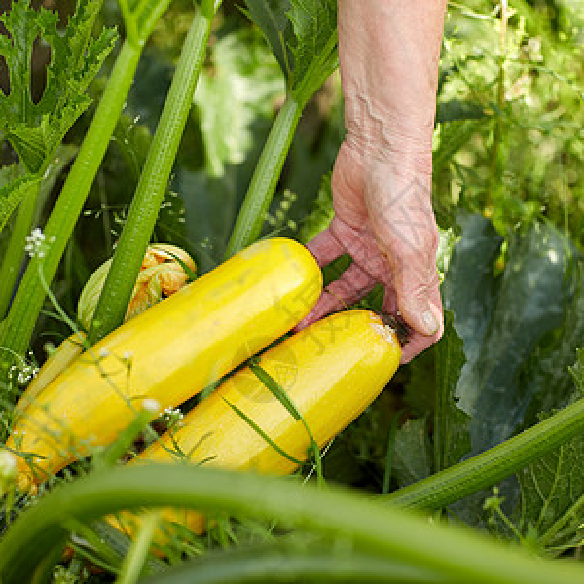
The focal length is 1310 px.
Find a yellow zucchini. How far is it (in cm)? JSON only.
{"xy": [168, 353], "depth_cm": 83.9}
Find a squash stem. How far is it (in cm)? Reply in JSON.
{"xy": [69, 203], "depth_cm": 83.5}
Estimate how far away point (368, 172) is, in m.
0.92
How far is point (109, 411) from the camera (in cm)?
82.7
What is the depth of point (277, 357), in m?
0.89
